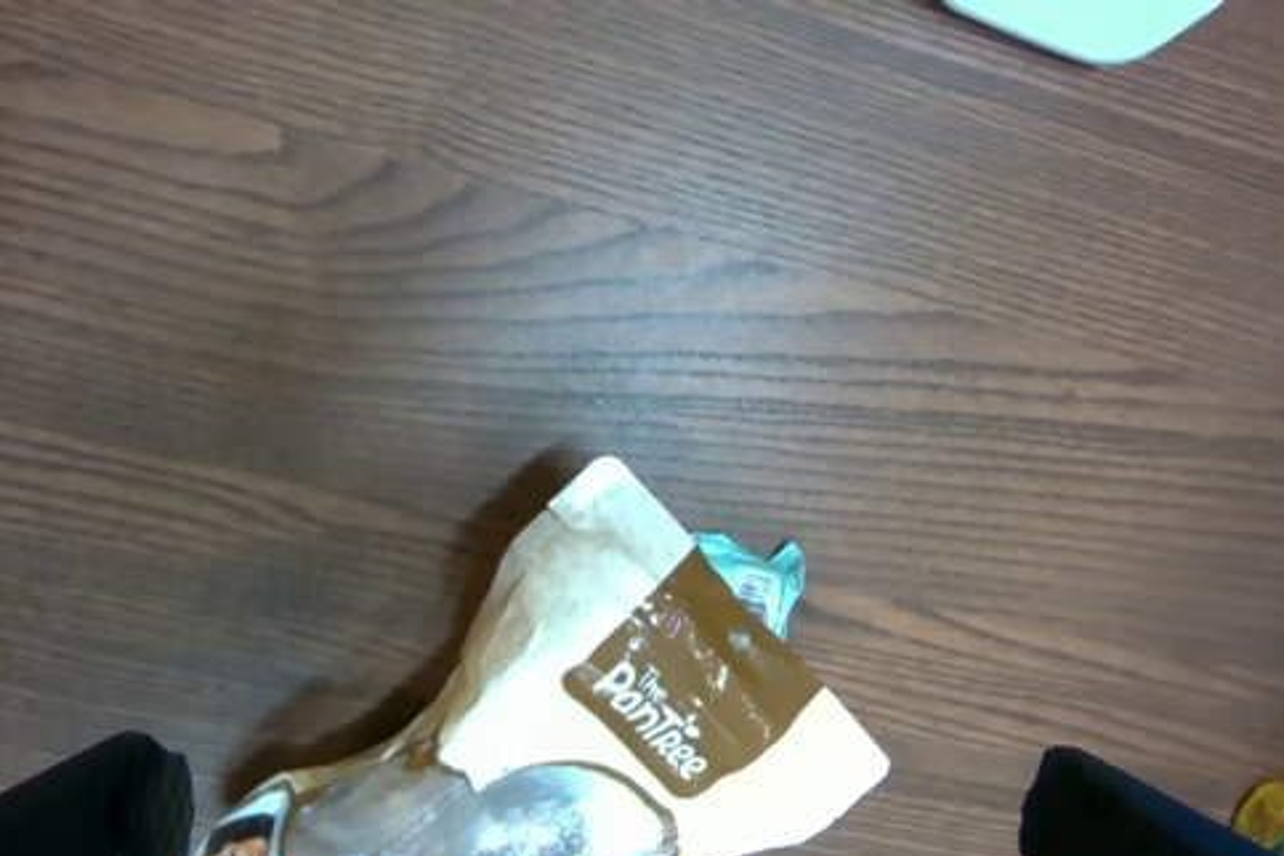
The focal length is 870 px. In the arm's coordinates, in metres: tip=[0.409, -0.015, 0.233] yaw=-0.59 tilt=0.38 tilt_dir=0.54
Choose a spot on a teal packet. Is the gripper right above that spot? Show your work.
Teal packet: at (766, 580)
Spot straight below the gripper: (489, 496)
Gap right in the image ≈ 0.104 m
Gap up in the image ≈ -0.031 m
Image right, in the arm's axes = (cos(yaw), sin(yaw)) = (cos(-0.59), sin(-0.59)) = (0.831, -0.556)
Image up, in the arm's axes = (-sin(yaw), cos(yaw)) = (0.556, 0.831)
Move = gap right × image right + gap up × image up = 0.104 × (0.831, -0.556) + (-0.031) × (0.556, 0.831) = (0.069, -0.084) m
Target = tip + move = (0.409, -0.015) + (0.069, -0.084) = (0.478, -0.099) m
Length of the move = √(0.069² + (-0.084)²) = 0.109 m
Lined up (within 0.02 m)? 0.109 ≥ 0.02, so no
